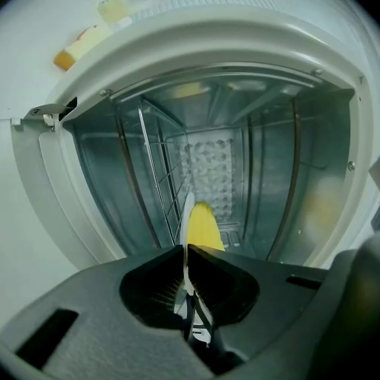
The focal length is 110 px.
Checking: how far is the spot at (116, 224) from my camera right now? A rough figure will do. about 107 mm
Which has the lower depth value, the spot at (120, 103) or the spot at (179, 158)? the spot at (120, 103)
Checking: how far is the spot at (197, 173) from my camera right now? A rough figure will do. about 305 mm
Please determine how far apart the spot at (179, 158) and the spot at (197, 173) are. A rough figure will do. about 63 mm
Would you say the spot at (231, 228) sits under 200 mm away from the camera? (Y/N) N
